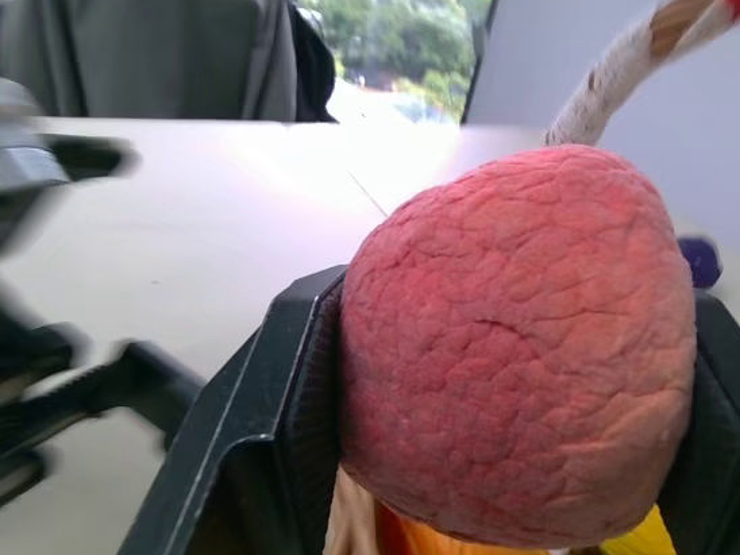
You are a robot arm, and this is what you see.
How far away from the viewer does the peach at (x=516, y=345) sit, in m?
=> About 0.064 meters.
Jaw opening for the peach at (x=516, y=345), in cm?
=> Probably around 4.5 centimeters.
